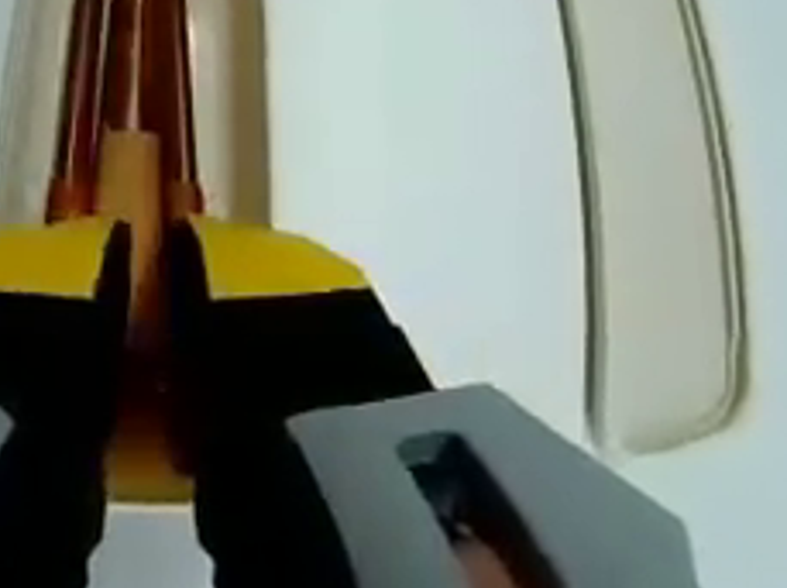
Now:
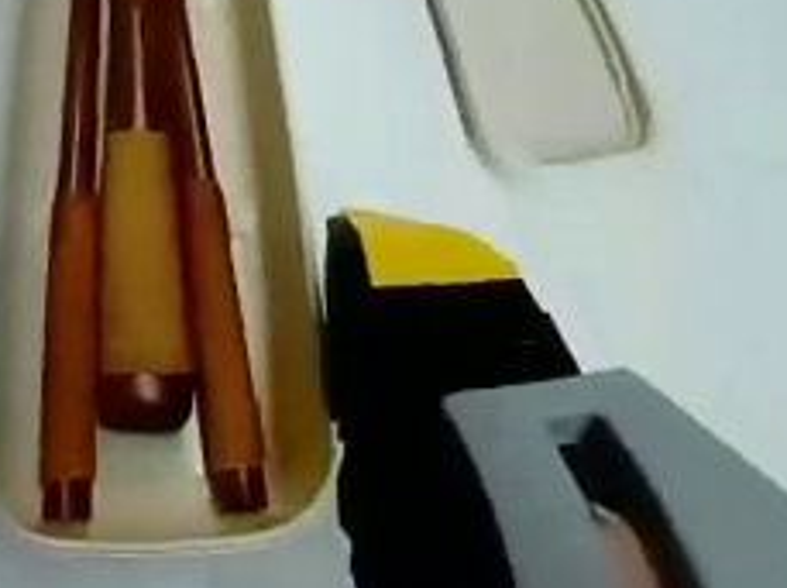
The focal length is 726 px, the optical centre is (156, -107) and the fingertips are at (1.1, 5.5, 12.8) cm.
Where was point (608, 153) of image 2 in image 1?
[697, 436]
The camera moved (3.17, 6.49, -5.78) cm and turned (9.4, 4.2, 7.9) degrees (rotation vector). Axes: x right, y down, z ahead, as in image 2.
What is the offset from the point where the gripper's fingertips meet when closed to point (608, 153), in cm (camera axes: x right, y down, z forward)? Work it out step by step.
Same point in image 1: (697, 436)
Lens distortion: too large to triangulate
Depth by eye ≈ 15.0 cm
Right of the camera ≈ 11.5 cm
Down from the camera ≈ 6.6 cm
Offset = (right, down, depth) − fingertips = (11.5, 6.6, 15.0) − (1.1, 5.5, 12.8) = (10.4, 1.1, 2.2) cm
Between the fingers? no
